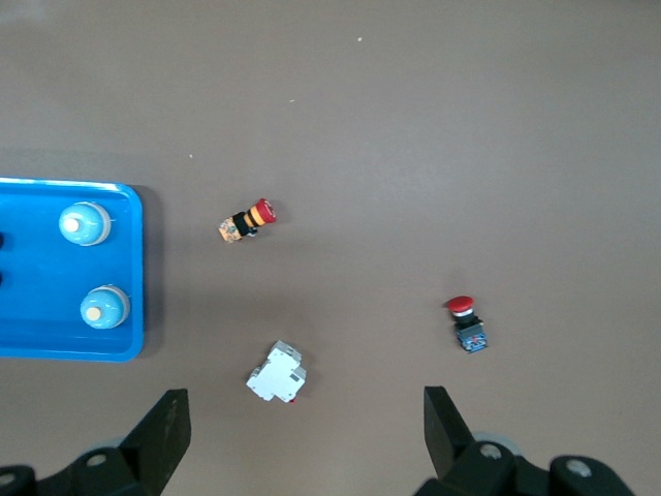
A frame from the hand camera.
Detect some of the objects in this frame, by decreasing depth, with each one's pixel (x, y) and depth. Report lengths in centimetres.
1. blue tray: [45, 277], 60.2 cm
2. white toy block: [282, 375], 58.4 cm
3. blue bottle: [105, 307], 56.9 cm
4. blue bottle: [84, 223], 55.5 cm

